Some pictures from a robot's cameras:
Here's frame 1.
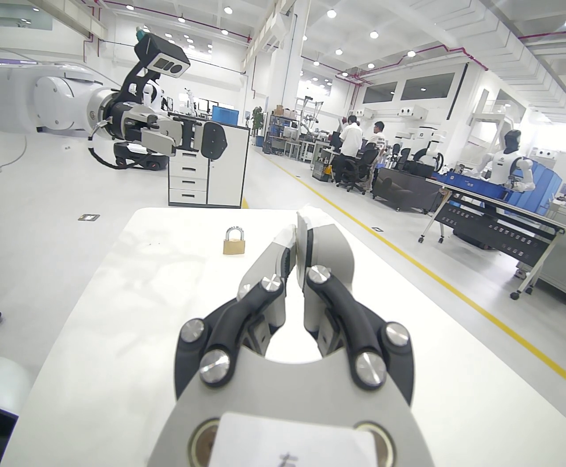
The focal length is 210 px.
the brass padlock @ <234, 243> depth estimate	45 centimetres.
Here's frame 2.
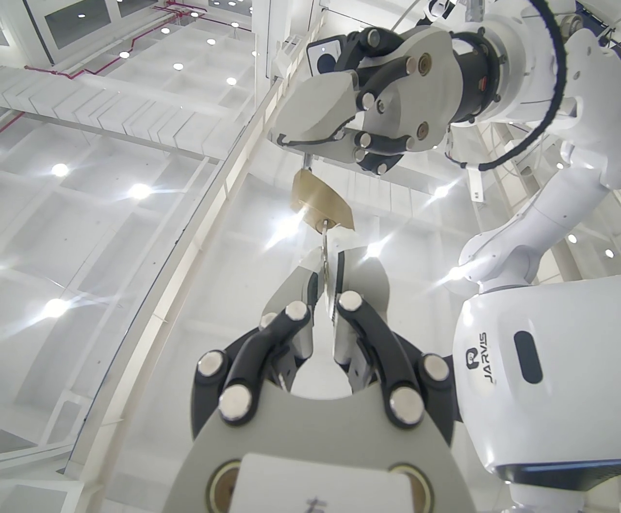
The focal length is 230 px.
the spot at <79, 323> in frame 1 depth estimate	24 centimetres.
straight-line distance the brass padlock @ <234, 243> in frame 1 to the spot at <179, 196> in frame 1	189 centimetres.
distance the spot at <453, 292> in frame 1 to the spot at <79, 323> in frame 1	233 centimetres.
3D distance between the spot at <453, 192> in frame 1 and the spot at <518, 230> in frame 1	77 centimetres.
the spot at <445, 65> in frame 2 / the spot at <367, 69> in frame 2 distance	5 centimetres.
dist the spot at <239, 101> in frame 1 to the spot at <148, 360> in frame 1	667 centimetres.
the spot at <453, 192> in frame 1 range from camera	256 centimetres.
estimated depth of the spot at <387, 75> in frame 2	13 centimetres.
